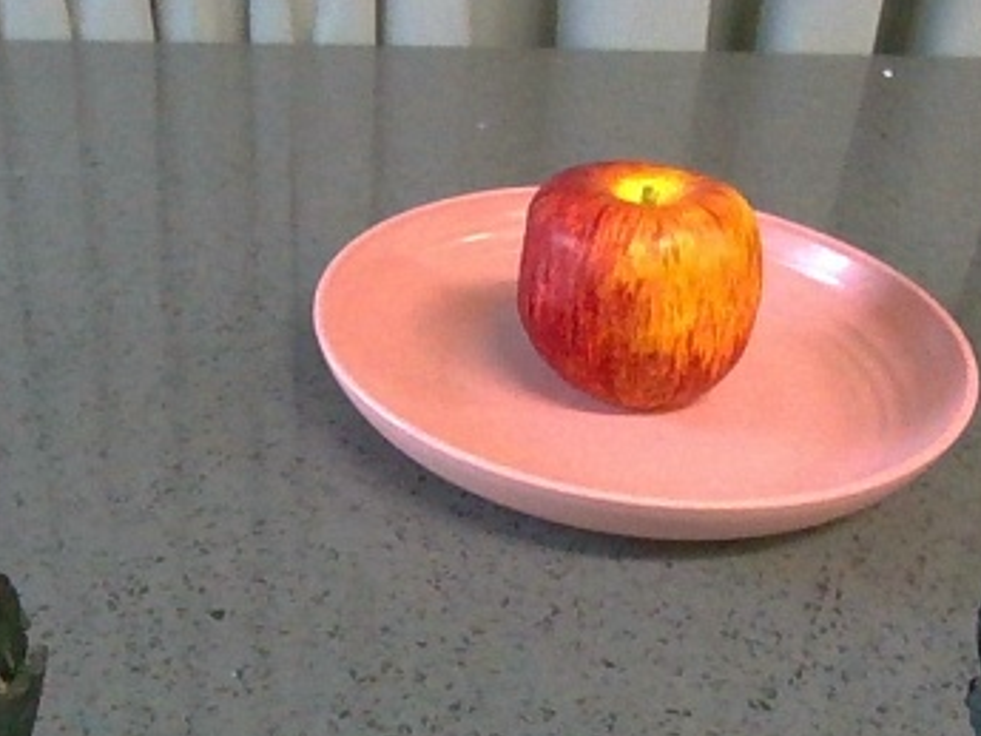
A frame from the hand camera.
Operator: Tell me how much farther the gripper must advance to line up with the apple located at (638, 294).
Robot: Approximately 184 mm.
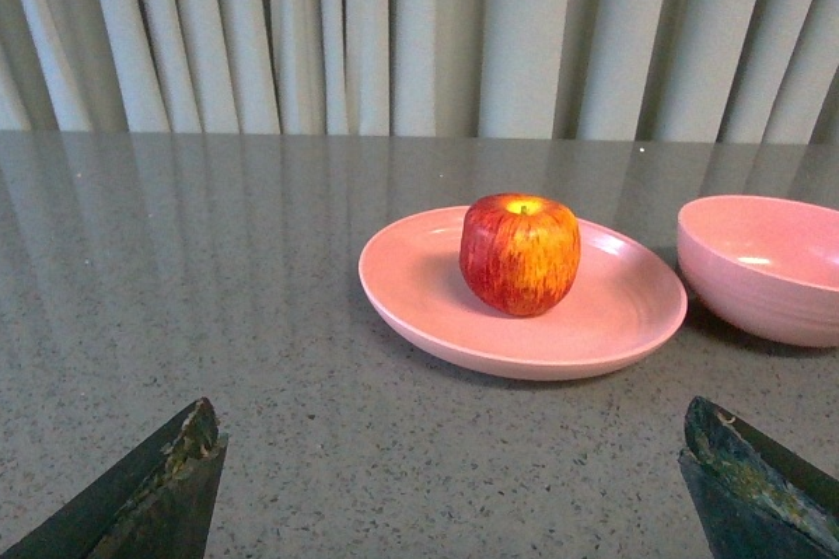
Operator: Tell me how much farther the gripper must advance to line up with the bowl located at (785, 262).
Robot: Approximately 261 mm.
